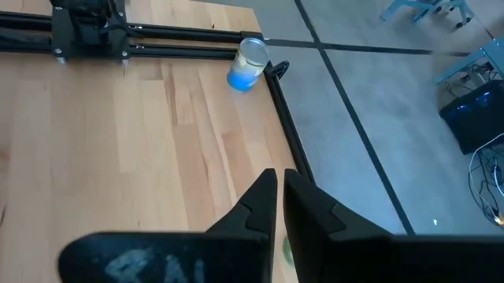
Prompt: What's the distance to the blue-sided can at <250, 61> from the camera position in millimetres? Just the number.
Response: 506

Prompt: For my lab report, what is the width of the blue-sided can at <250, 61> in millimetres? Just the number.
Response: 61

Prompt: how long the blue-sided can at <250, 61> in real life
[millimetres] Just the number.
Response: 115

